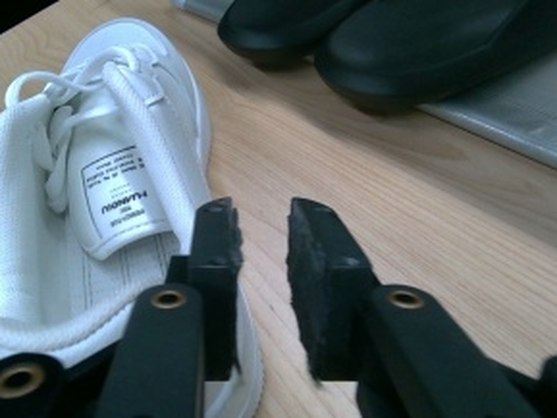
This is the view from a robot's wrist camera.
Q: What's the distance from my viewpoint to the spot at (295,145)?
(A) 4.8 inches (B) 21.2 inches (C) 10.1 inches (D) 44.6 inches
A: (C) 10.1 inches
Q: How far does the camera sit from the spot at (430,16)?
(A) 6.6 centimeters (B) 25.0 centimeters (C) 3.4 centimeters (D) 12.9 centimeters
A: (B) 25.0 centimeters
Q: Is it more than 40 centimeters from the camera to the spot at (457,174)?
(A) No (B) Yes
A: (A) No
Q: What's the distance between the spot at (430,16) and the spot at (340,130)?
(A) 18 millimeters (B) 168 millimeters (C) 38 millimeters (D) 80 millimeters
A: (D) 80 millimeters
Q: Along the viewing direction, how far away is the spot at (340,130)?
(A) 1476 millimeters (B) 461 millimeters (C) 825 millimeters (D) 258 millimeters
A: (D) 258 millimeters
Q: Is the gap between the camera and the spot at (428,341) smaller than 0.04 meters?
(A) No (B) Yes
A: (A) No
